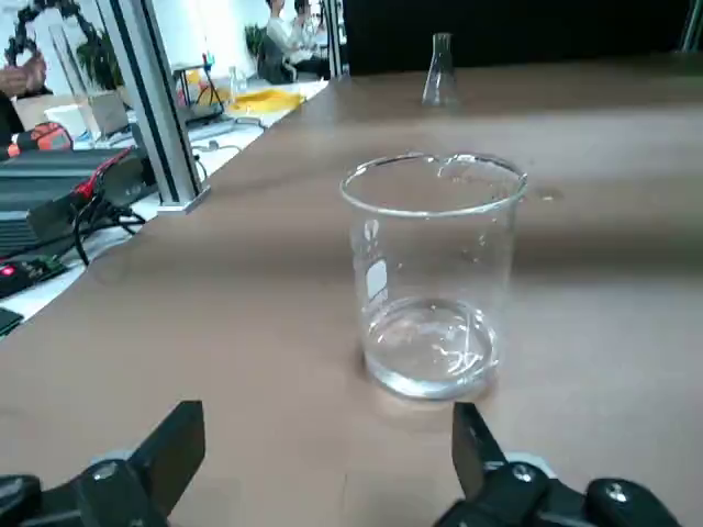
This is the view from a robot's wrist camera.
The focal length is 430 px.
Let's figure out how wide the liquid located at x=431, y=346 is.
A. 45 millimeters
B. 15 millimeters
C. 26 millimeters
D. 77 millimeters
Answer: D
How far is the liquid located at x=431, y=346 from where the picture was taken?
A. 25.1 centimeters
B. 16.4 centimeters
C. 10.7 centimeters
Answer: A
